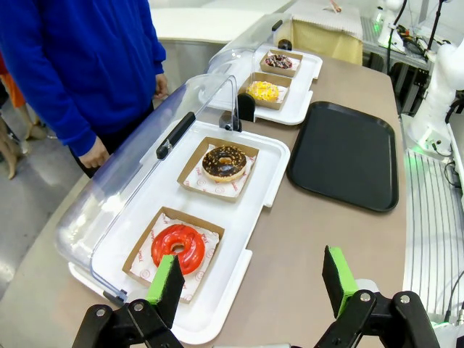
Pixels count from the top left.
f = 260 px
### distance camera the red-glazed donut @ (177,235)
I'd say 0.433 metres.

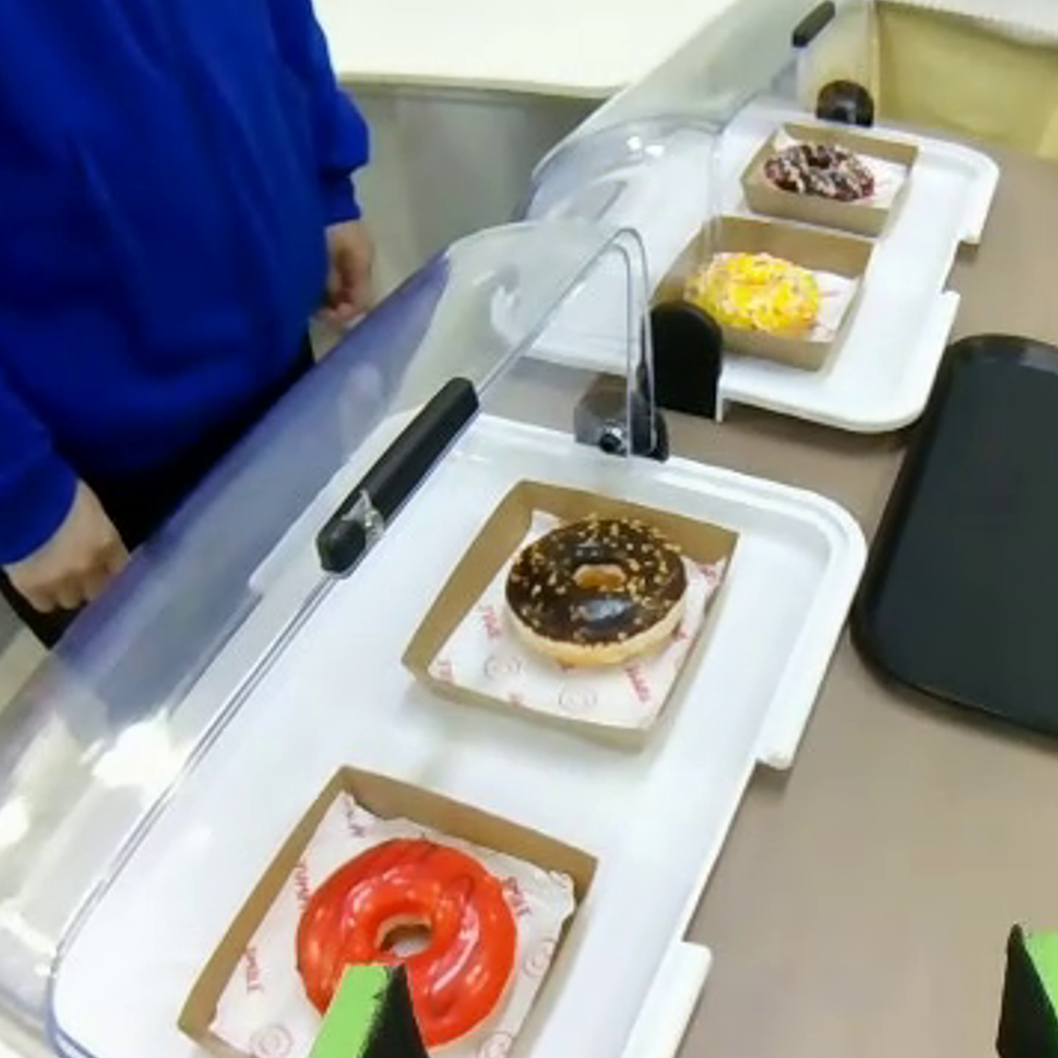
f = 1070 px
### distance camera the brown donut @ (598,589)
I'd say 0.547 metres.

